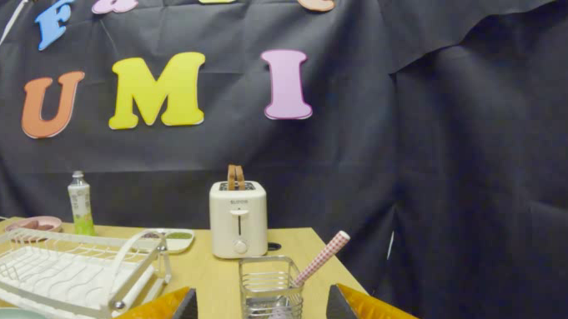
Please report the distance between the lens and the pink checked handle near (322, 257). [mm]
271 mm from the camera.
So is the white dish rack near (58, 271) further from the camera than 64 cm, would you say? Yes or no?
no
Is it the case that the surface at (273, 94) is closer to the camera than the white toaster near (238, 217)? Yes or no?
no
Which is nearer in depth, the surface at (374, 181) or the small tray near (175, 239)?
The small tray near (175, 239).
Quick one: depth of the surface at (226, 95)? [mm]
874 mm from the camera.
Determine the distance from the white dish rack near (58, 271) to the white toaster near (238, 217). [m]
They're about 0.402 m apart.
